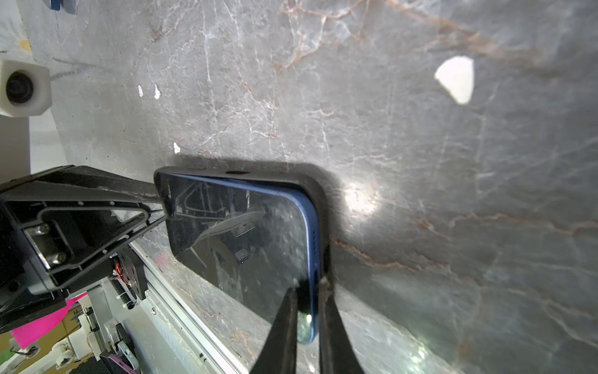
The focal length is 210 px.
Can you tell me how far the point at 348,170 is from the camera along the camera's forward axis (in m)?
0.087

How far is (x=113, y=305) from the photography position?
548 millimetres

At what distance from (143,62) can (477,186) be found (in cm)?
22.1

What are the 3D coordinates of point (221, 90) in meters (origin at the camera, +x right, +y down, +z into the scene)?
(-0.048, -0.047, 0.119)

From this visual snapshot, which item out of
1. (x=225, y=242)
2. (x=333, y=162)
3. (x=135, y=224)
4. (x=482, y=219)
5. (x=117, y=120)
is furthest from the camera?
(x=117, y=120)

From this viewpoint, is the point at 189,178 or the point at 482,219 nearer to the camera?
the point at 482,219

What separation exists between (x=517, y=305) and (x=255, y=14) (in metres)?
0.140

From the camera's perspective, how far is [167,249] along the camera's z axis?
0.775 feet

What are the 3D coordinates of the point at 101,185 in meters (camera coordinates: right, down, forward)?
(-0.162, 0.005, 0.166)

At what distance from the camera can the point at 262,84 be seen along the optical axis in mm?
101

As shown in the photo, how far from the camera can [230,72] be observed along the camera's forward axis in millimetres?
111

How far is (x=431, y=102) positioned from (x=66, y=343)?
147.3cm

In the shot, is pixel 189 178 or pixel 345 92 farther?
pixel 189 178

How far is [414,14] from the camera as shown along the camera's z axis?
6.2cm

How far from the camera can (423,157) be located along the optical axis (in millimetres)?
70

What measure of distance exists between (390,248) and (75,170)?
0.230 metres

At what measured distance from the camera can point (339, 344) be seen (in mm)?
64
